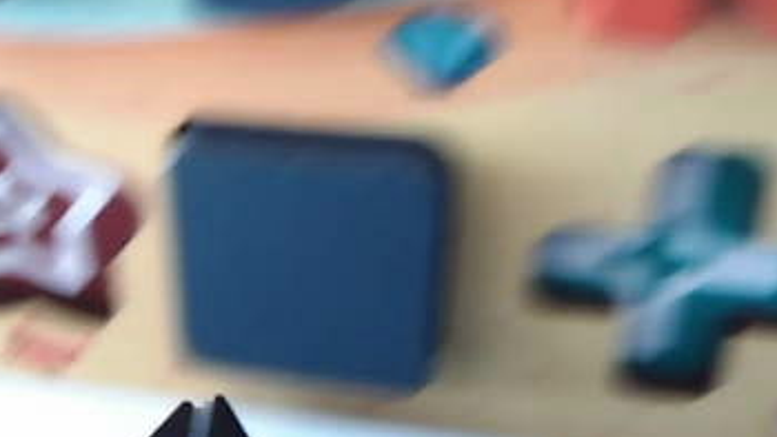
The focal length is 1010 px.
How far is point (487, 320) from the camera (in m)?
0.135
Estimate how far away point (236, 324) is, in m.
0.135
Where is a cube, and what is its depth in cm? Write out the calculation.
Location: (309, 256)
Edges: (174, 244), (446, 267)
Size in the image = √((446 − 174)² + (267 − 244)²) = 273 px
Actual size ≈ 3.5 cm
Distance from the camera = focal length × actual size ÷ size in the image = 1010 × 3.5 ÷ 273 = 12.9 cm
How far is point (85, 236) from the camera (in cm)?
14.1
